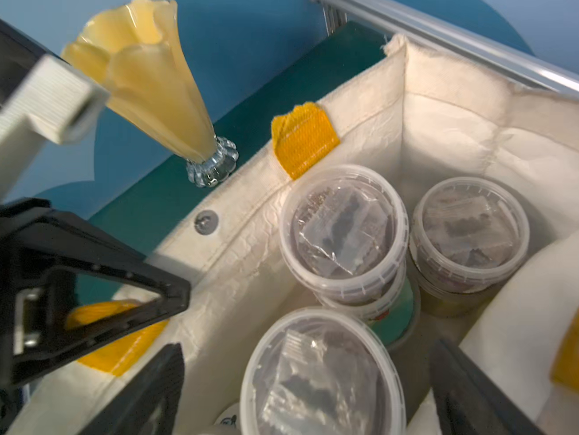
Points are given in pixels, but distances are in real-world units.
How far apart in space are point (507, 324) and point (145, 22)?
43.7 cm

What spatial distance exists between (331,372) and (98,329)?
0.358ft

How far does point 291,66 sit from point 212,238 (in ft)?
1.638

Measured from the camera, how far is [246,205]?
0.182 meters

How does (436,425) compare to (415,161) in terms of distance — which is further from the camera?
(415,161)

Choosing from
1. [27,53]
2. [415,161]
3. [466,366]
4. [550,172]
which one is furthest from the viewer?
[415,161]

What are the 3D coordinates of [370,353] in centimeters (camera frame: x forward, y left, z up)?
(13.8, -3.7, -5.6)

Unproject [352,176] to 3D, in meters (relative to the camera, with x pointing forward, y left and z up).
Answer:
(0.182, -0.039, 0.024)

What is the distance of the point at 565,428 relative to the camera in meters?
0.113

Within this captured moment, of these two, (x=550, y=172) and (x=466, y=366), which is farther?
(x=550, y=172)

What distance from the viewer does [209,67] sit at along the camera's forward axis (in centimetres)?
53.8

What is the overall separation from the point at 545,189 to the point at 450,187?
0.055 meters

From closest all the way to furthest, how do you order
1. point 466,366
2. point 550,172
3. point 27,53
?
point 466,366, point 27,53, point 550,172

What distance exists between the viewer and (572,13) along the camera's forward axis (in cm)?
30.9

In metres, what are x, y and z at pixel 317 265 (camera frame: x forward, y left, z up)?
(0.175, -0.016, -0.025)

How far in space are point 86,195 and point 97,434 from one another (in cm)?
58.6

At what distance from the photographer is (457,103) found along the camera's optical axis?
17.4cm

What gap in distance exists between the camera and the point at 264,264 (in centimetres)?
20.9

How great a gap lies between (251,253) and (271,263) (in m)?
0.024

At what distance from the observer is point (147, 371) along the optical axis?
84mm

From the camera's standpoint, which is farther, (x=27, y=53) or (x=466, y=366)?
(x=27, y=53)

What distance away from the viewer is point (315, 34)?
0.622m

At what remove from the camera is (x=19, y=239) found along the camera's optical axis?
4.79 inches
